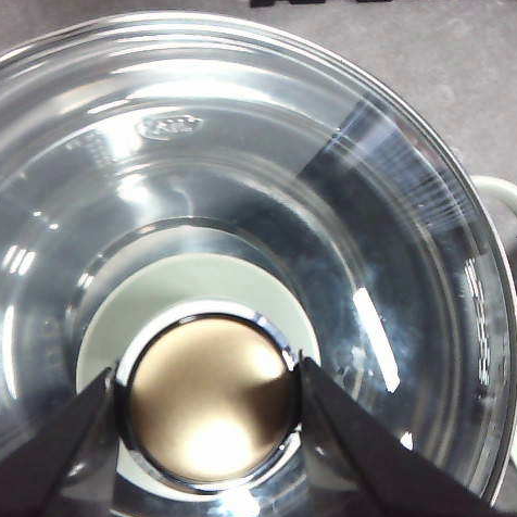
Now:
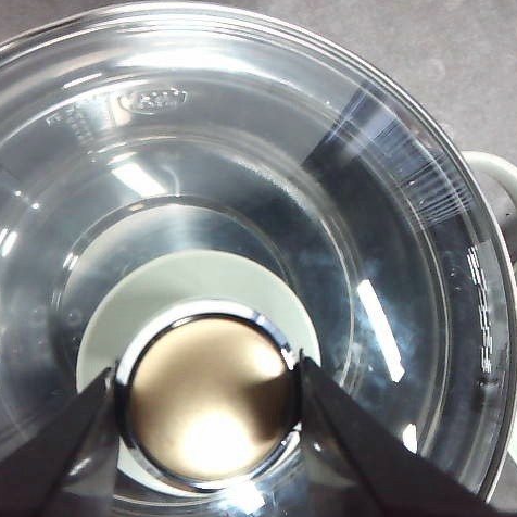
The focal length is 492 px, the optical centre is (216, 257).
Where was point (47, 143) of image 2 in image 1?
[67, 167]
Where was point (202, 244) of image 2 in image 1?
hidden
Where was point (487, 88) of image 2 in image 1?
[495, 113]
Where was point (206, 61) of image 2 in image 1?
[221, 90]
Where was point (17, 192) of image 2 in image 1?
[36, 213]
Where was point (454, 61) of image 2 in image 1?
[462, 87]
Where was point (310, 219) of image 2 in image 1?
[320, 241]
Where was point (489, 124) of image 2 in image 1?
[498, 148]
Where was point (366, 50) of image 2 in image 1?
[375, 76]
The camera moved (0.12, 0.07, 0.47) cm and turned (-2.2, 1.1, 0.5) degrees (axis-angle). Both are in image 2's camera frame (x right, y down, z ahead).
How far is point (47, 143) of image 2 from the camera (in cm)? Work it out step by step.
In image 1: (67, 167)
Lens distortion: small
With the camera's turn undone = (67, 167) rotated by (2.2, -1.1, -0.5) degrees = (55, 148)
Disparity in x = 55 − 47 = 8 px, too small to triangulate
Depth ≈ 18.3 cm
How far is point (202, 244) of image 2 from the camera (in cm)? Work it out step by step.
In image 1: hidden, so can't triangulate
Depth ≈ 25.2 cm
